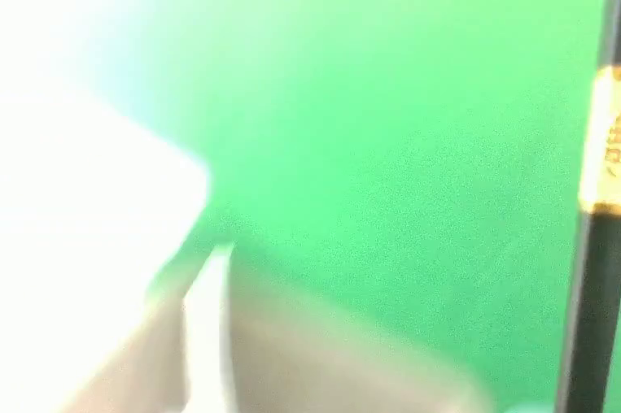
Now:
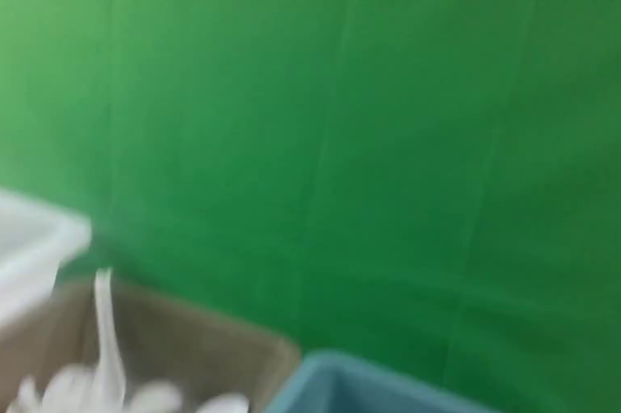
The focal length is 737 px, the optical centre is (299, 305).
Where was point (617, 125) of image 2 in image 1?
out of view
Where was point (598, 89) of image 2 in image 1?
out of view
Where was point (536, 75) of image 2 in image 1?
out of view
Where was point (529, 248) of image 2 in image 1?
out of view
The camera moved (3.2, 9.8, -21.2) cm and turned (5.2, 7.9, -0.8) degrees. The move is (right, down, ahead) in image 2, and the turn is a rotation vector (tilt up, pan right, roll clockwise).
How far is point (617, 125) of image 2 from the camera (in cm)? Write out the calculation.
Same point in image 1: out of view, so can't triangulate
Estimated depth ≈ 51.5 cm
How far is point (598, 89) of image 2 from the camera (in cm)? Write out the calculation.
Same point in image 1: out of view, so can't triangulate
Estimated depth ≈ 51.1 cm
